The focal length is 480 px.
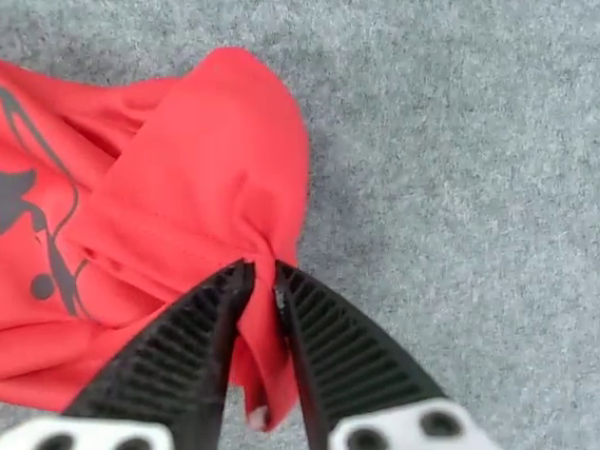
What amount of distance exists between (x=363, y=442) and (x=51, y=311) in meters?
0.142

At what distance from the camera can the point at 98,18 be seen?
0.196 metres

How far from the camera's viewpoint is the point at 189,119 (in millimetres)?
158

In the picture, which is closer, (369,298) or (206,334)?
(206,334)

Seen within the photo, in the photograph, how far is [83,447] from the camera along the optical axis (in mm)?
72

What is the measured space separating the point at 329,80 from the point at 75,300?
0.487ft

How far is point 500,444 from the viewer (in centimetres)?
29.4

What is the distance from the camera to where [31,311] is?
175 mm

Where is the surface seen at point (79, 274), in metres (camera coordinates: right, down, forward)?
(-0.080, 0.018, 0.174)

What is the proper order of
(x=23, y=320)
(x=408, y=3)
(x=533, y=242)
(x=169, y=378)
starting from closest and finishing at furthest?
(x=169, y=378), (x=23, y=320), (x=408, y=3), (x=533, y=242)

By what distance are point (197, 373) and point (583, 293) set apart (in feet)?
0.922

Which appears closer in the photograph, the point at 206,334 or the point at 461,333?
the point at 206,334

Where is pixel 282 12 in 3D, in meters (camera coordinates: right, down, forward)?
(-0.008, -0.099, 0.220)

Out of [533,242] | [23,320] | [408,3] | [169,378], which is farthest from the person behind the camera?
[533,242]

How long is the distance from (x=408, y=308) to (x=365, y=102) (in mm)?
112

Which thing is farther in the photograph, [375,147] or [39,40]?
[375,147]

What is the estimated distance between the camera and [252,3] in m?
0.215

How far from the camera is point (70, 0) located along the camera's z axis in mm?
192

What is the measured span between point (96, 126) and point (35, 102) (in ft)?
0.067

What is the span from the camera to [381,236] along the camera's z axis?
25.1 centimetres

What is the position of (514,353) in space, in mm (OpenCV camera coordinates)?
(126, 76, 288)

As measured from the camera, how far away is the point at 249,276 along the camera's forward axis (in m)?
0.131

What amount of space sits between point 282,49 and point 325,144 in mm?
49
